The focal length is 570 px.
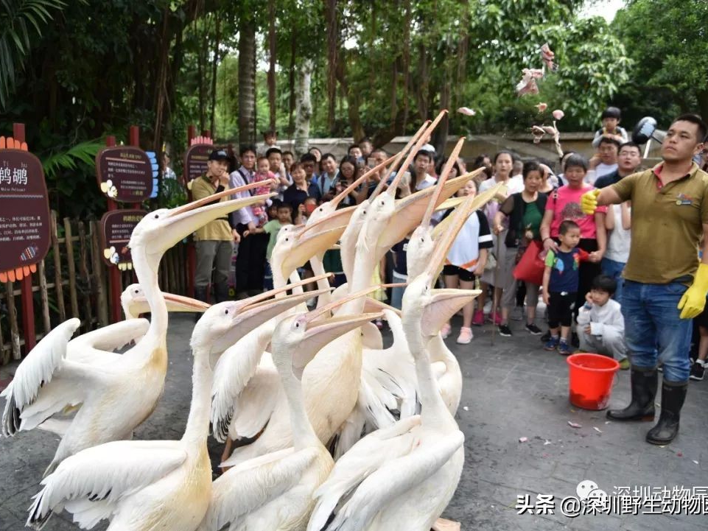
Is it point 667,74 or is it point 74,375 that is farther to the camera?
point 667,74

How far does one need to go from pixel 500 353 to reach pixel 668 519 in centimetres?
271

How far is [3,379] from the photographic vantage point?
474 centimetres

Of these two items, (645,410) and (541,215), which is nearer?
(645,410)

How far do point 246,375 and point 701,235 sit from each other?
9.91 ft

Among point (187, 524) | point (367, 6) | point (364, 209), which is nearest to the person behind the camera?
point (187, 524)

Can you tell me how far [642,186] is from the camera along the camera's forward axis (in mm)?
3870

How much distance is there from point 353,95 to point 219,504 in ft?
43.8

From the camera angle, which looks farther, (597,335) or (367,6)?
(367,6)

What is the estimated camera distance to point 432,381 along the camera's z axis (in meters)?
2.59

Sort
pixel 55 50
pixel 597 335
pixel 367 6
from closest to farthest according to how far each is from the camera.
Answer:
pixel 597 335 < pixel 55 50 < pixel 367 6

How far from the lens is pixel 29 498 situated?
10.1 ft

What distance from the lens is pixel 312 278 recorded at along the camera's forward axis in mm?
2875

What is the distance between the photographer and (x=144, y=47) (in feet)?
26.0

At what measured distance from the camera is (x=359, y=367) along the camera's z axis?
327 cm

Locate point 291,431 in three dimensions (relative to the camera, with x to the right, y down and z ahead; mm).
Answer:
(-328, 870, 2975)

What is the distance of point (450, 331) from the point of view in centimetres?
635

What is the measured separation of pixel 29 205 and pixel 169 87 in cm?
426

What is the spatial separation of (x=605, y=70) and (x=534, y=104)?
3.34 m

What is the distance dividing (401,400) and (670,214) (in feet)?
6.84

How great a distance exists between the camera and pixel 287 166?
29.5ft

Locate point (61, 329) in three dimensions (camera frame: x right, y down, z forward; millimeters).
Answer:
(-1437, 315, 2767)

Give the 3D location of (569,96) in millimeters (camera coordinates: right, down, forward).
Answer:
(4752, -3746, 12742)
